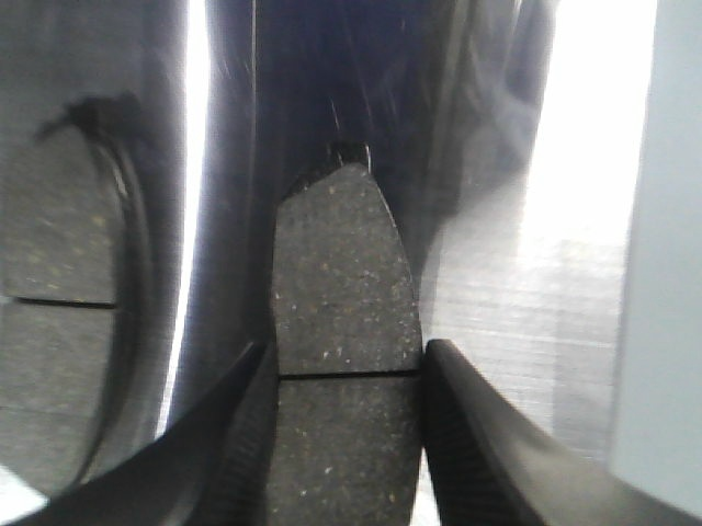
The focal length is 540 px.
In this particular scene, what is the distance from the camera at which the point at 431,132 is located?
0.529 feet

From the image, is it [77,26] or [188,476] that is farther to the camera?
[77,26]

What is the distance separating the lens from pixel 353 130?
0.162 meters

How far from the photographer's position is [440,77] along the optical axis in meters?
0.162

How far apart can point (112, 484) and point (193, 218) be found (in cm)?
9.6

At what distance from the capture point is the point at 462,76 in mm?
162

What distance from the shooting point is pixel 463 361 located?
10.7 centimetres

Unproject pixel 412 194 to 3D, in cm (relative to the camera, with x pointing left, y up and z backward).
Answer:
(-1.8, 1.6, -16.1)

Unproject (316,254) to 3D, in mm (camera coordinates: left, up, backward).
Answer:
(8, -2, -123)

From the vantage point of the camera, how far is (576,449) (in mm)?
159

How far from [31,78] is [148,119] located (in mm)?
37

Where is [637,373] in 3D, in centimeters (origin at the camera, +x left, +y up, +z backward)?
(-8.6, -3.8, -16.5)

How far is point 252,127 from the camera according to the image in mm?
162

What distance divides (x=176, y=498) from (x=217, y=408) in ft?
0.048

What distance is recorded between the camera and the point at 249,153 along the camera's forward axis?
16.2 centimetres

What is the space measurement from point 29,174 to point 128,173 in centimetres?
3.1

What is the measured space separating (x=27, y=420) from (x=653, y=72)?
0.668ft

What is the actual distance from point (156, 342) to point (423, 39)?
11.9cm

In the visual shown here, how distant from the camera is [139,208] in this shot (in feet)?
0.510
